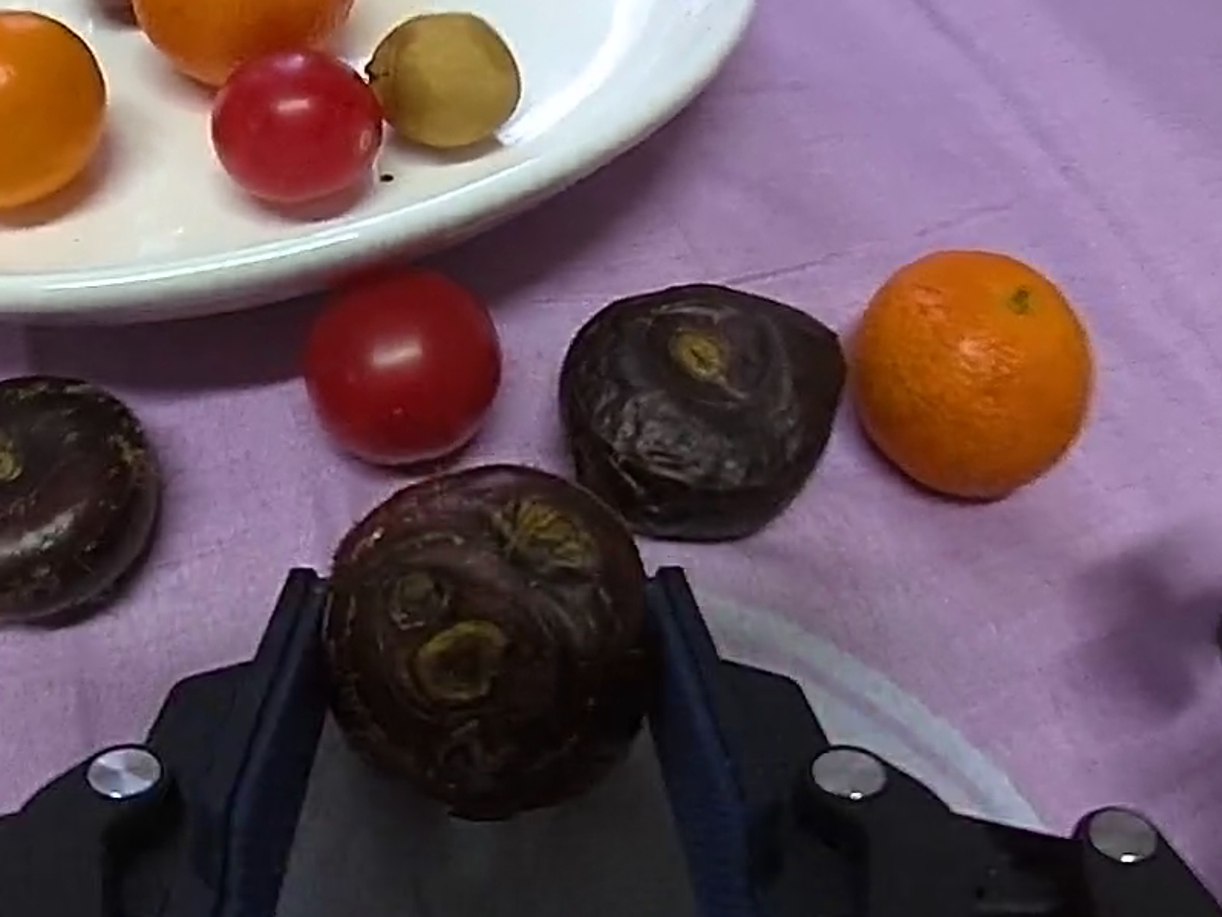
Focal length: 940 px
(1) Is the dark fruit at x=483, y=603 small enough across to fit a 5.3 cm opening?
A: No
B: Yes
Solution: B
(2) I need to know which of the red tomato at x=398, y=362 and the dark fruit at x=483, y=603 is farther from the camera.
A: the dark fruit
B: the red tomato
Solution: B
(3) Say how far the red tomato at x=398, y=362 is from the dark fruit at x=483, y=603.
A: 2.1 cm
B: 7.7 cm
C: 1.1 cm
D: 4.0 cm
Solution: D
